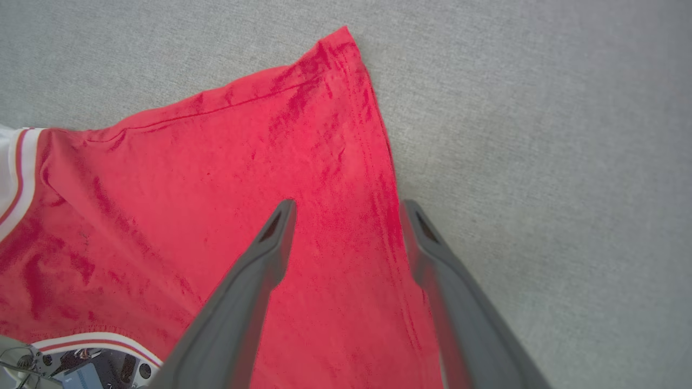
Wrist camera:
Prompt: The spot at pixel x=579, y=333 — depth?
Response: The spot at pixel x=579, y=333 sits about 7.3 inches away.

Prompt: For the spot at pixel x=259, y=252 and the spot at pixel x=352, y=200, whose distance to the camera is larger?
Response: the spot at pixel x=352, y=200

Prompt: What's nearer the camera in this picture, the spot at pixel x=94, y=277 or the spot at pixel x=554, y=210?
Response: Going with the spot at pixel x=554, y=210.

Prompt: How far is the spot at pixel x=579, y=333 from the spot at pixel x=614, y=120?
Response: The distance is about 6.3 inches.

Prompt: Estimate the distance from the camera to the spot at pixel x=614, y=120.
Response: The camera is 7.4 inches from the spot at pixel x=614, y=120.

